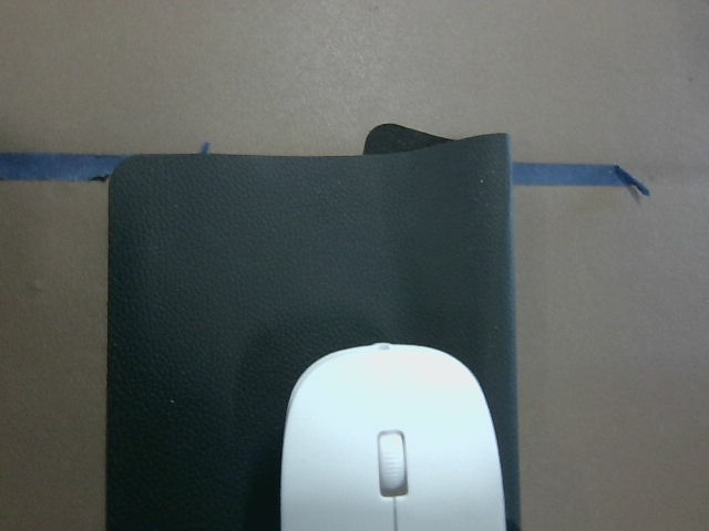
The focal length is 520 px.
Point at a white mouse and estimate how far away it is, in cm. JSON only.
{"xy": [390, 445], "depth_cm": 13.1}
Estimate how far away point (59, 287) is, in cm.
16.7
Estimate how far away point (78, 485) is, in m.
0.154
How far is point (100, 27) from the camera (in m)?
0.193
